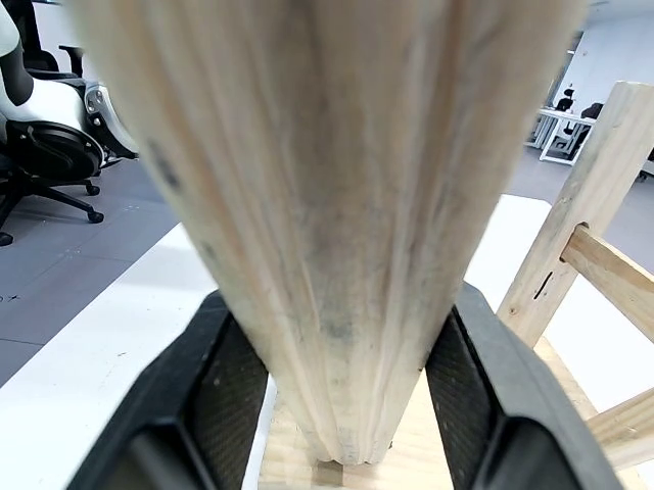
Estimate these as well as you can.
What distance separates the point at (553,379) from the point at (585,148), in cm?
around 14.8 centimetres
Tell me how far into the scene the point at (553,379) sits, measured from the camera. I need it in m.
around 0.061 metres
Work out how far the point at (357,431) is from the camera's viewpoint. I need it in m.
around 0.121 metres
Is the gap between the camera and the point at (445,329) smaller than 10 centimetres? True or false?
true
